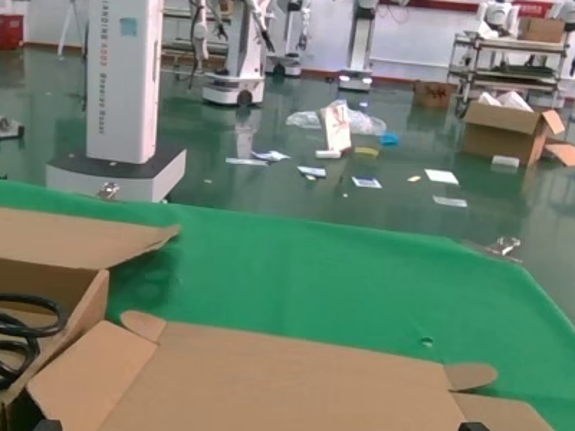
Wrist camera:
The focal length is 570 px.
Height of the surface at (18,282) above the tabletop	2.8 centimetres
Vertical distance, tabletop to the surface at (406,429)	2.7 centimetres
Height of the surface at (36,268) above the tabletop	4.4 centimetres
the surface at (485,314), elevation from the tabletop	0.0 centimetres
